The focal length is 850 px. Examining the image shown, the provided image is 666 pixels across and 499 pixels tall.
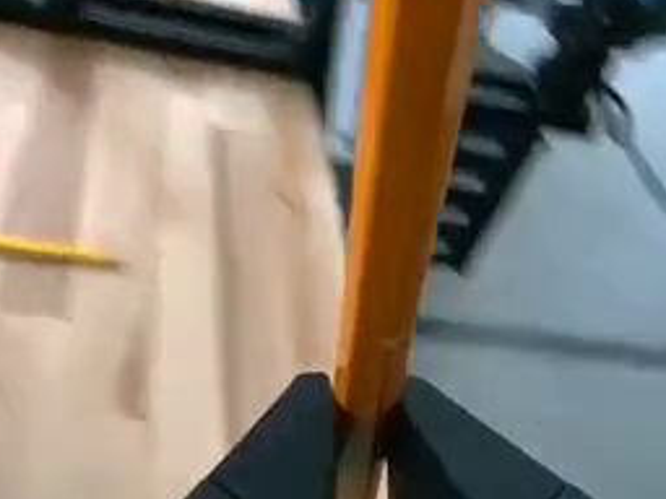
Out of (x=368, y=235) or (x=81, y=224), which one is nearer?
(x=368, y=235)

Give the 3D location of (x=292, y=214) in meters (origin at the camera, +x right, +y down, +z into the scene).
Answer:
(-0.030, -0.025, 0.608)

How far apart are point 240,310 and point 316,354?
5.4 centimetres

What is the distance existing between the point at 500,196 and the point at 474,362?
1070 millimetres

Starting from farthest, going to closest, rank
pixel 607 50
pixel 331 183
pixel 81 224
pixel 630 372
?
1. pixel 630 372
2. pixel 607 50
3. pixel 331 183
4. pixel 81 224

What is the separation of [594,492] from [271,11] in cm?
128.0

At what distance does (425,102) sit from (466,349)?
1845mm

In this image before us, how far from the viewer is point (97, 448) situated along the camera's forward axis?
0.42 m

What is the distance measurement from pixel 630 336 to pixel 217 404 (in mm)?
1838

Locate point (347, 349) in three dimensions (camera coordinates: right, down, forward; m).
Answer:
(0.001, 0.011, 0.091)

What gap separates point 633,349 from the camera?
2.08 m

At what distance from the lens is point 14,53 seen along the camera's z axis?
64.3 cm

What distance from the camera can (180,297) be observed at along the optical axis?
0.51 metres

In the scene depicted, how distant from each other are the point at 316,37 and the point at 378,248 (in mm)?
655

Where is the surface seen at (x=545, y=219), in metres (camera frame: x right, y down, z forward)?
(0.587, -0.082, 2.379)

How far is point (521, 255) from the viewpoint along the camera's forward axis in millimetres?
2217

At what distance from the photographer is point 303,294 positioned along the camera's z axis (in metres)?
0.55

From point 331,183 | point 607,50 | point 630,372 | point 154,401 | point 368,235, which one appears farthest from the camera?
point 630,372

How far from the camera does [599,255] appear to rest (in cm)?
233.7

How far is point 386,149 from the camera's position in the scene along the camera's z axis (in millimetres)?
76

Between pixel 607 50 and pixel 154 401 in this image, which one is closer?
pixel 154 401

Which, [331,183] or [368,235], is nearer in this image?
[368,235]

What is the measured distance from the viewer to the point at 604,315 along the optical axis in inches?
84.24
